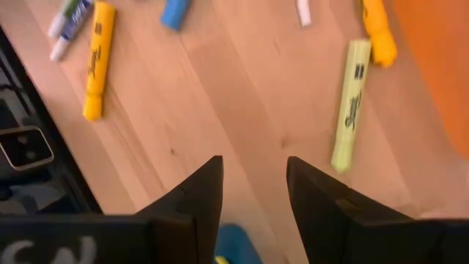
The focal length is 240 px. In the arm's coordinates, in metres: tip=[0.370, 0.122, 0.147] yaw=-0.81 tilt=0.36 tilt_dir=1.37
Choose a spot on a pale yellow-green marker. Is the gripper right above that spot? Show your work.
Pale yellow-green marker: pixel (350, 105)
Going straight down, the gripper lands at: (274, 140)
Gap right in the image ~ 0.068 m
Gap up in the image ~ 0.036 m
Image right, in the arm's axes = (cos(yaw), sin(yaw)) = (cos(-0.81), sin(-0.81)) = (0.689, -0.724)
Image up, in the arm's axes = (-sin(yaw), cos(yaw)) = (0.724, 0.689)
Move = gap right * image right + gap up * image up = 0.068 * (0.689, -0.724) + 0.036 * (0.724, 0.689) = (0.073, -0.024) m
New position = tip + move = (0.370, 0.122) + (0.073, -0.024) = (0.443, 0.098) m
Length of the move = sqrt(0.073**2 + (-0.024)**2) = 0.077 m
Lined up (within 0.02 m)? 0.077 >= 0.02, so no
